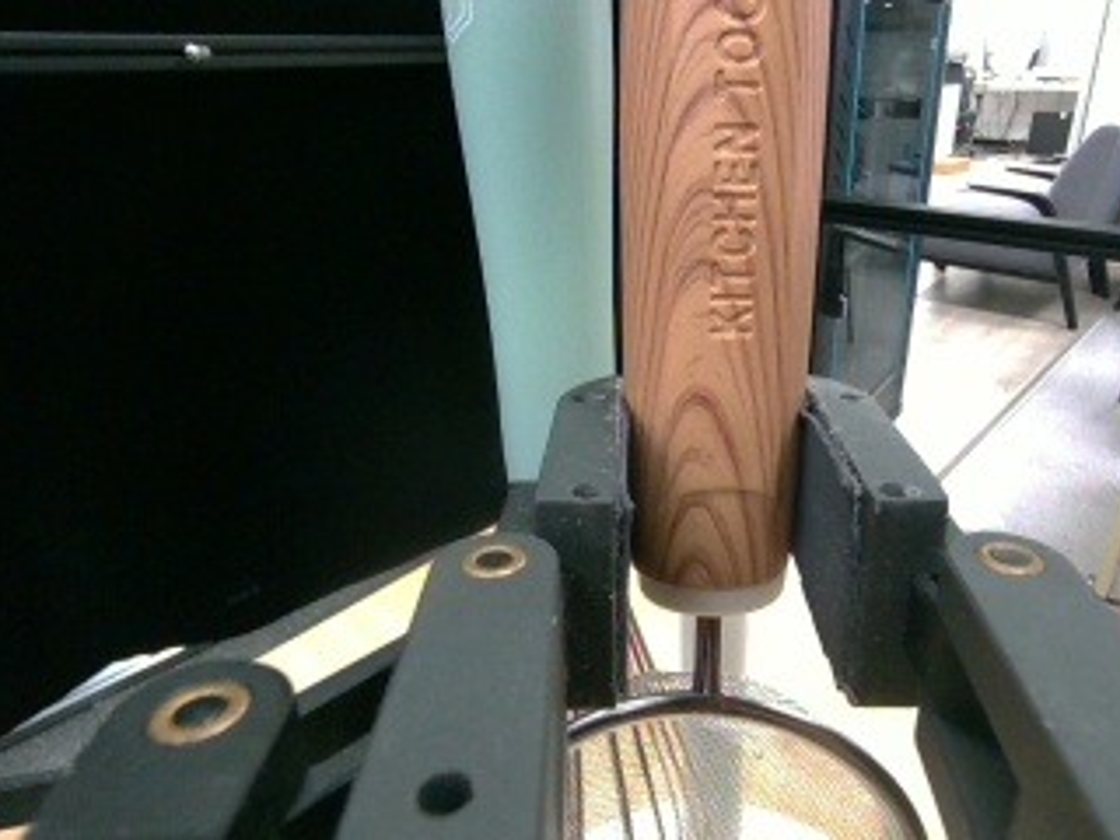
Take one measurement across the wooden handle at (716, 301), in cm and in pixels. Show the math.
Real span ≈ 2.4 cm
Edge pixels: (621, 301), (813, 301)
Span in pixels = 813 − 621 = 192 px
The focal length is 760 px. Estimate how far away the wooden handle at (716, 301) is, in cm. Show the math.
Distance = focal length × real span ÷ span in pixels = 760 × 2.4 ÷ 192 = 9.5 cm
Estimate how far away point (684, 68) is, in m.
0.08
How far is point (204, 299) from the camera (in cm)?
100.9
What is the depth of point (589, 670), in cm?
8.1
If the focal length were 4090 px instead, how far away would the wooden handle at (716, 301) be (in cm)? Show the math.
Distance = focal length × real span ÷ span in pixels = 4090 × 2.4 ÷ 192 = 51.1 cm
